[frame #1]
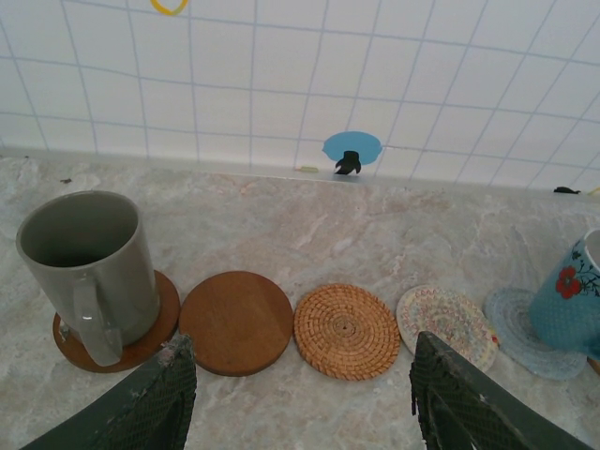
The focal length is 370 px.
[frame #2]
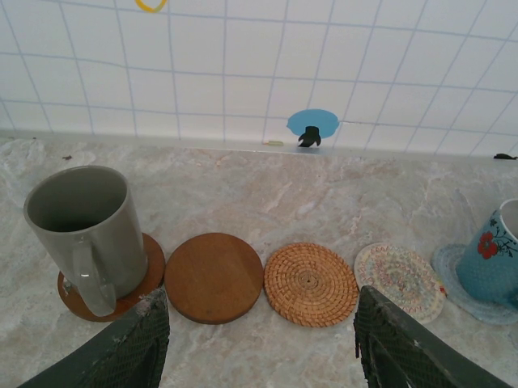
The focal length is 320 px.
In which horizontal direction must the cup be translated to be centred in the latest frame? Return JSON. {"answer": "left"}
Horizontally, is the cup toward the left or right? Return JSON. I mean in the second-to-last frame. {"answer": "right"}
